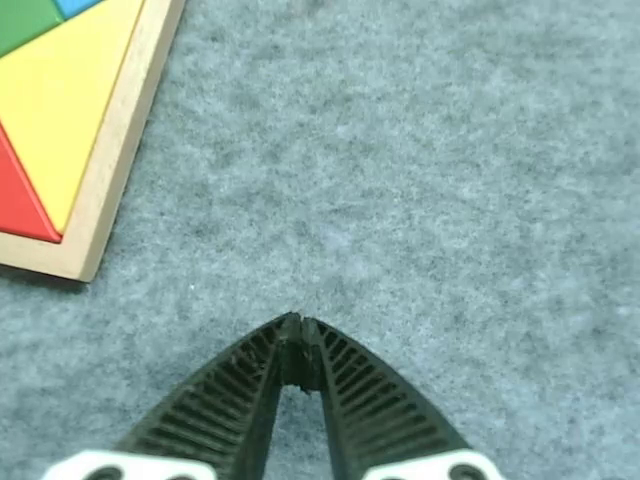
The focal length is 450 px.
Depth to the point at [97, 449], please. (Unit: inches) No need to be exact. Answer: 5 in
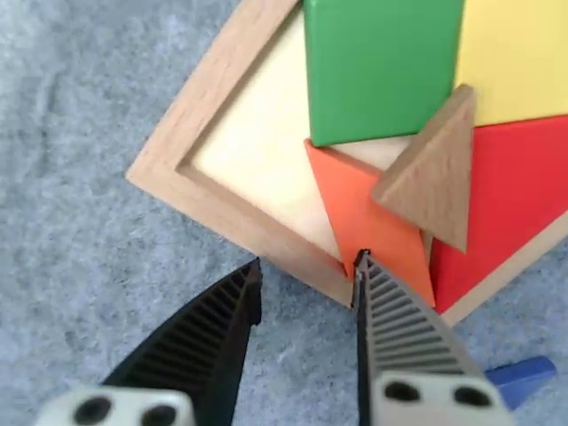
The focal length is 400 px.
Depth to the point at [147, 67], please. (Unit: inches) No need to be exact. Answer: 4 in
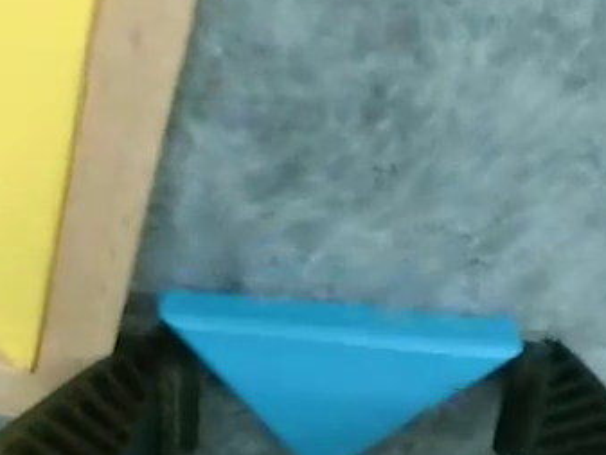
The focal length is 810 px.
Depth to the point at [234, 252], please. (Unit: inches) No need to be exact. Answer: 4 in
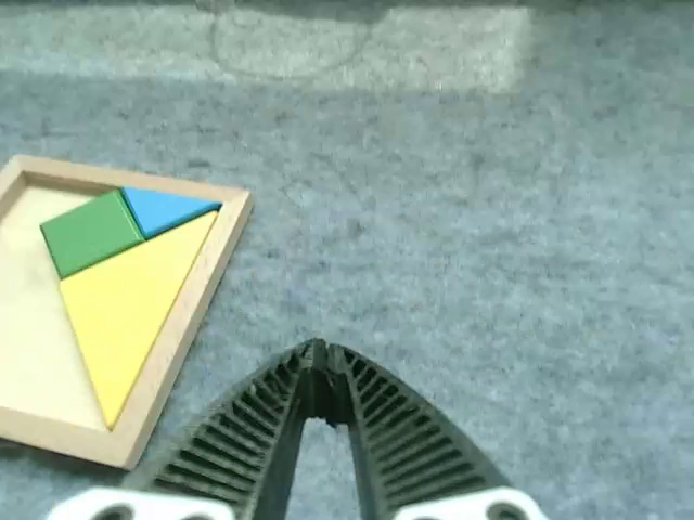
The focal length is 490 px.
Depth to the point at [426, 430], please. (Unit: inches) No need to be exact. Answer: 4 in
